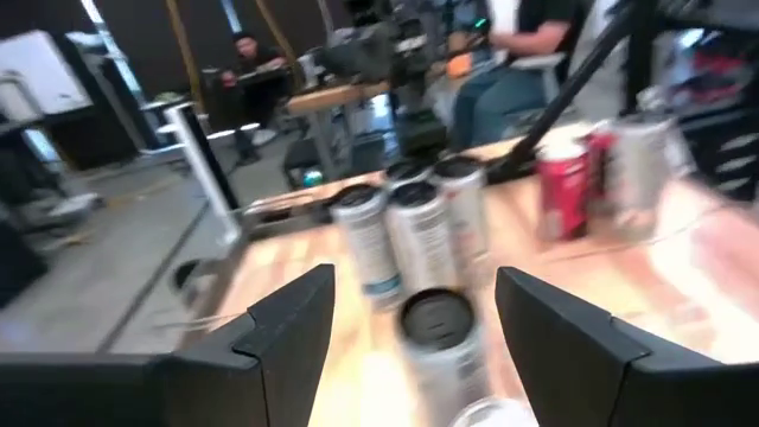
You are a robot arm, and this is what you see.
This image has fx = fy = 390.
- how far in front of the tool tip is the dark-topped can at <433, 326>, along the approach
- 0.110 metres.
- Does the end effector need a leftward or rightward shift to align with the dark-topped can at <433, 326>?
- Right.
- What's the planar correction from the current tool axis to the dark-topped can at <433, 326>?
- Right by 0.021 metres, then down by 0.094 metres.
